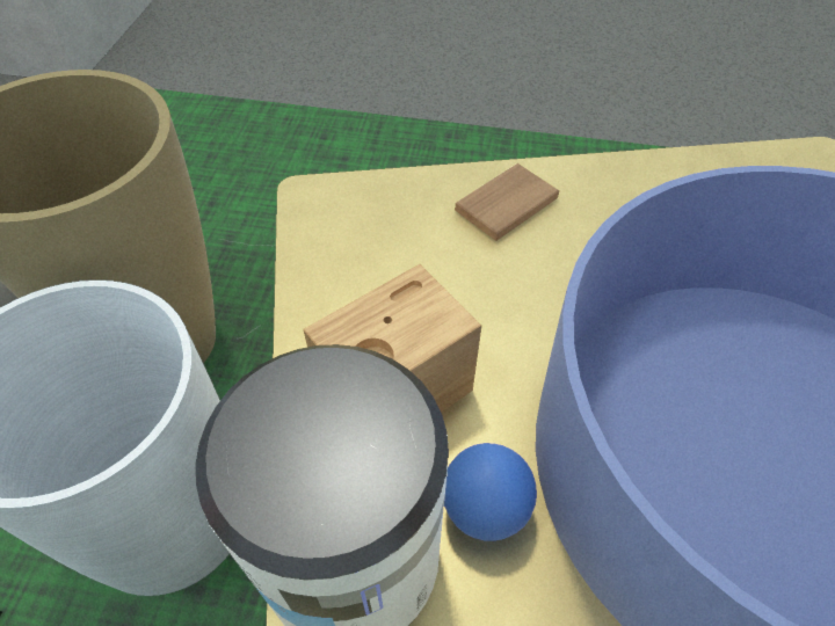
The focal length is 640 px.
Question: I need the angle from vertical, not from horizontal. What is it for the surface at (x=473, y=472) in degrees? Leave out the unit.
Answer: 67

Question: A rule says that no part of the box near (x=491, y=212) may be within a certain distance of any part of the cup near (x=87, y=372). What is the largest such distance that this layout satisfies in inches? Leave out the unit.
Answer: 8

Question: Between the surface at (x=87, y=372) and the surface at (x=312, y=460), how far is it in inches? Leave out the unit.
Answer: 5

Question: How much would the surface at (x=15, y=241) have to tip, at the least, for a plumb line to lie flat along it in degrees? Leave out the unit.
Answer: 1

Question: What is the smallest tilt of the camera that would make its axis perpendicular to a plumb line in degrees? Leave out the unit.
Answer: 53

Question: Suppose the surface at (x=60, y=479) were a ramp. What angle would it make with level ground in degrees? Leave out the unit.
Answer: 86

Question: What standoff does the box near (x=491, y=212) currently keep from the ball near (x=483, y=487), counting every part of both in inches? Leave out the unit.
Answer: 6

